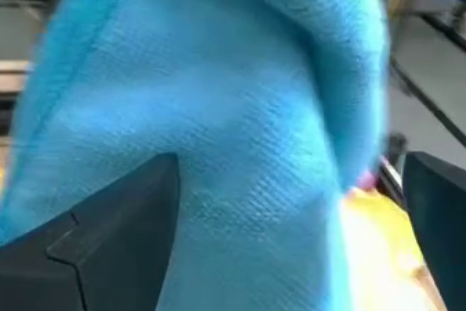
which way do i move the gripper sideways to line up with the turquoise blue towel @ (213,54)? left
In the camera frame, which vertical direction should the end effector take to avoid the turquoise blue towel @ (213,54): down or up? down
